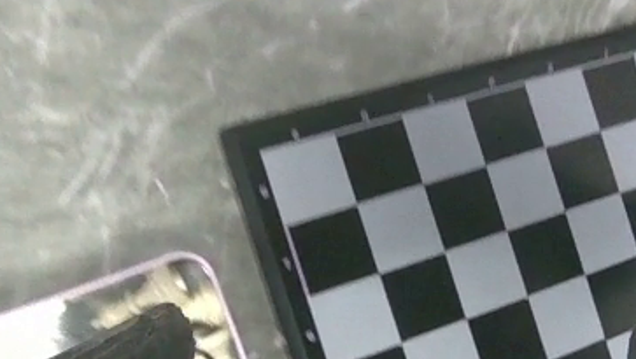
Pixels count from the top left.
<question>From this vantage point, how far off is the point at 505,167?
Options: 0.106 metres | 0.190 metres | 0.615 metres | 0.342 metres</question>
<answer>0.342 metres</answer>
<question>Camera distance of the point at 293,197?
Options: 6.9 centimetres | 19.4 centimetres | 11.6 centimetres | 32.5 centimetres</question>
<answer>32.5 centimetres</answer>
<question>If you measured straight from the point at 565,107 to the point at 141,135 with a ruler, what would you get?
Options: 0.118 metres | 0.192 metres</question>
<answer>0.192 metres</answer>
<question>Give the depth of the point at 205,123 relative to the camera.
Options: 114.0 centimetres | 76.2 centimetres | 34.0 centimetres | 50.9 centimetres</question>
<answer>34.0 centimetres</answer>
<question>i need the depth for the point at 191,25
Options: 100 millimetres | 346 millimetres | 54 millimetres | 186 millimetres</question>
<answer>346 millimetres</answer>
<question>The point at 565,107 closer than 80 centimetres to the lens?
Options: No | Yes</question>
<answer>Yes</answer>
